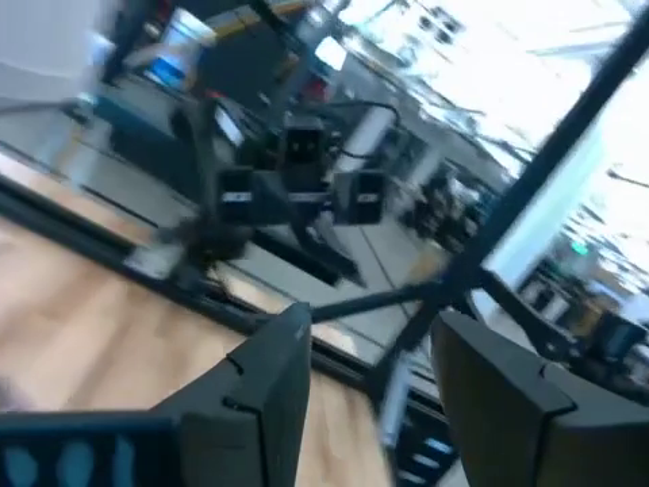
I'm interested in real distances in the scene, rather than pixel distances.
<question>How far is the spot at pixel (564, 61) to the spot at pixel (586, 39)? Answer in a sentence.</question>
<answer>The distance from the spot at pixel (564, 61) to the spot at pixel (586, 39) is 8.1 in.</answer>
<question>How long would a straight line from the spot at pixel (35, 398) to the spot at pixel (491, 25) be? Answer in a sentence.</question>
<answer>The spot at pixel (35, 398) and the spot at pixel (491, 25) are 150.4 in apart.</answer>
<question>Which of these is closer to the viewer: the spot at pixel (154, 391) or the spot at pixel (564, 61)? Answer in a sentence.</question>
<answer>Of the spot at pixel (154, 391) and the spot at pixel (564, 61), the shallower in depth is the spot at pixel (154, 391).</answer>
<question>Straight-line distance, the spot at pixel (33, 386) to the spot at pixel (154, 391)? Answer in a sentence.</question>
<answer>The straight-line distance between the spot at pixel (33, 386) and the spot at pixel (154, 391) is 4.6 in.</answer>
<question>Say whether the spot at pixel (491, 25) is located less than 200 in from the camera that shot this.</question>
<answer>yep</answer>
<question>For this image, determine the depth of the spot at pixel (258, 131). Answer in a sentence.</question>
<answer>The spot at pixel (258, 131) sits 22.2 in from the camera.</answer>
